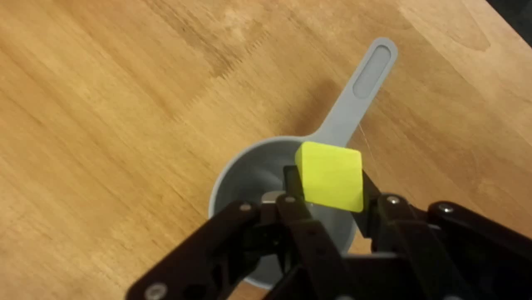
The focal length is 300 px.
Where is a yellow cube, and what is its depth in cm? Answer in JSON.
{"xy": [332, 177], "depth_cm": 14.8}
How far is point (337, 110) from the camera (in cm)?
18.2
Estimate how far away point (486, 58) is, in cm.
27.0
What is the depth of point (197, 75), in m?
0.230
